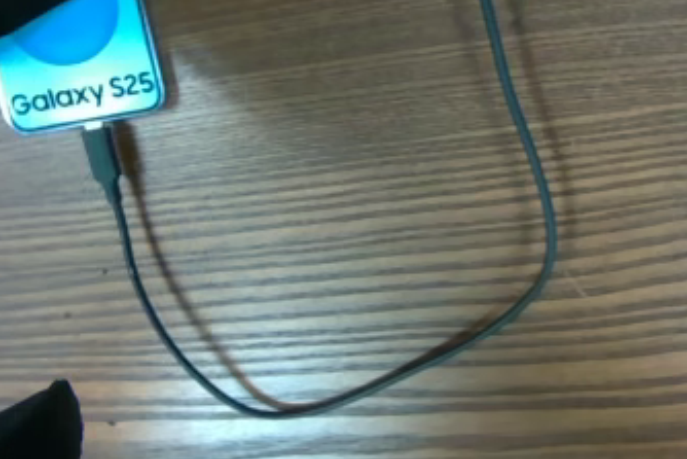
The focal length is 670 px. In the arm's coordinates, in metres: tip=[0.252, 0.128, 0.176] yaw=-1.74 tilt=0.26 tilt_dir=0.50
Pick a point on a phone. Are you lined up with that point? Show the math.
Phone: at (73, 68)
Spot straight below the gripper: (478, 164)
Gap right in the picture ≈ -0.175 m
Gap up in the picture ≈ 0.037 m
Picture right, in the arm's axes = (cos(yaw), sin(yaw)) = (cos(-1.74), sin(-1.74)) = (-0.168, -0.986)
Picture up, in the arm's axes = (-sin(yaw), cos(yaw)) = (0.986, -0.168)
Move = gap right × picture right + gap up × picture up = -0.175 × (-0.168, -0.986) + 0.037 × (0.986, -0.168) = (0.066, 0.166) m
Target = tip + move = (0.252, 0.128) + (0.066, 0.166) = (0.318, 0.294) m
Length of the move = √(0.066² + 0.166²) = 0.179 m
Lined up (within 0.02 m)? 0.179 ≥ 0.02, so no
